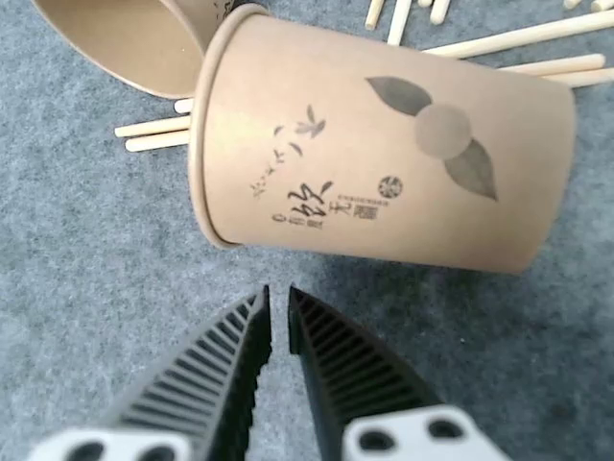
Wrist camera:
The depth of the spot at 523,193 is 0.09 metres.
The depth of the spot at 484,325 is 0.13 metres.
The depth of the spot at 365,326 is 0.14 metres.
